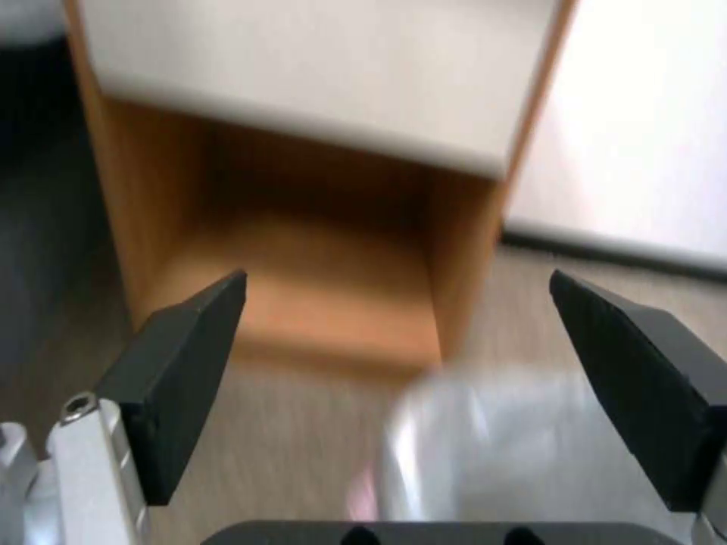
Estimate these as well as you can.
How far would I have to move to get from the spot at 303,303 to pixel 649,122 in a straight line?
25.9 inches
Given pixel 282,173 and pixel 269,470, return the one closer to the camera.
pixel 269,470
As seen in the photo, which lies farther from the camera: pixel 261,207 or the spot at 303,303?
pixel 261,207
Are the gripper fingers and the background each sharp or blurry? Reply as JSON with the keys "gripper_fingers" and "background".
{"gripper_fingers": "sharp", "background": "blurry"}
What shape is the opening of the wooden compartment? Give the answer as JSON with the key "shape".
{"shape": "rectangular"}
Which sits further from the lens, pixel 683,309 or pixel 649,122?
pixel 683,309
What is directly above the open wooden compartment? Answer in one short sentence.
A pale, flat panel is directly above the open compartment.
